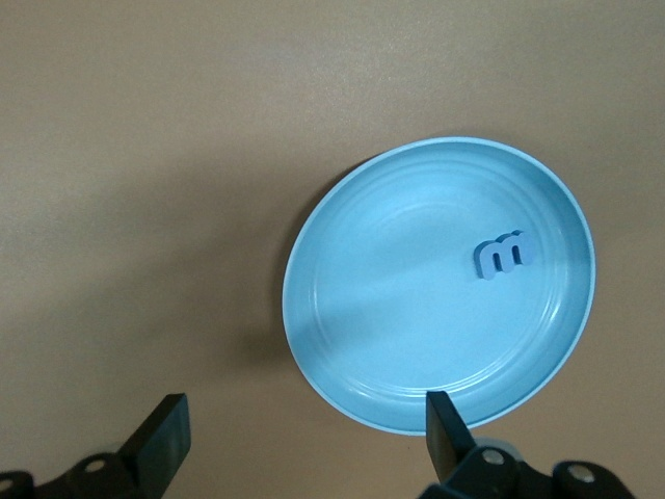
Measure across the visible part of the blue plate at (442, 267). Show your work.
True size ≈ 19.3 cm
Edges: (283, 308), (593, 261)
Size in the image = sqrt((593 - 283)^2 + (308 - 261)^2) = 314 px
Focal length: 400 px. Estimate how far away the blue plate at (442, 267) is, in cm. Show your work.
Distance from the camera = focal length * true size / size in the image = 400 * 19.3 / 314 = 24.6 cm
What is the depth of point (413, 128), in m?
0.24
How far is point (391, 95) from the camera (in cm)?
23.7
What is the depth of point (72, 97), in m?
0.22
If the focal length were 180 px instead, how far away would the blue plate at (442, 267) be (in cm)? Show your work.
Distance from the camera = focal length * true size / size in the image = 180 * 19.3 / 314 = 11.1 cm
